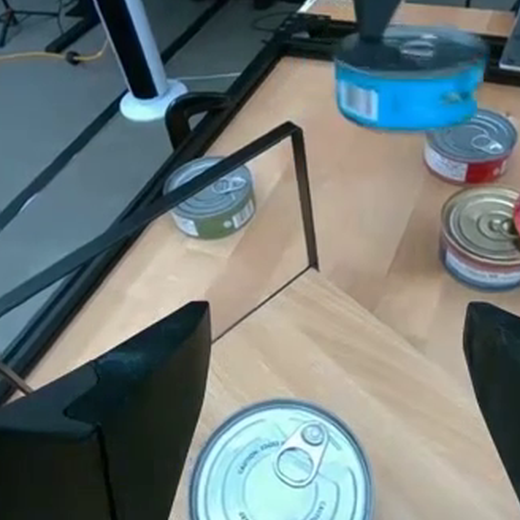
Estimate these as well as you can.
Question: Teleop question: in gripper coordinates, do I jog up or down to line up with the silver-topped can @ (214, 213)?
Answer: down

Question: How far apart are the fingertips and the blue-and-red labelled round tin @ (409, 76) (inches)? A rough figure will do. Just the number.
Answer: 8

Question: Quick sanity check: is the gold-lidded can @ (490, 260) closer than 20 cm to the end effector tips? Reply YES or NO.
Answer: NO

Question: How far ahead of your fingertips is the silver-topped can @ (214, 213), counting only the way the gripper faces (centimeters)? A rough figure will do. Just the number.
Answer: 36

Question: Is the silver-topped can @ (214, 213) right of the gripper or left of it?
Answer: left

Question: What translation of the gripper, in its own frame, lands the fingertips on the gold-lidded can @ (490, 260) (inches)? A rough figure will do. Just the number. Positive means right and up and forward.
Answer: 6, -4, 11

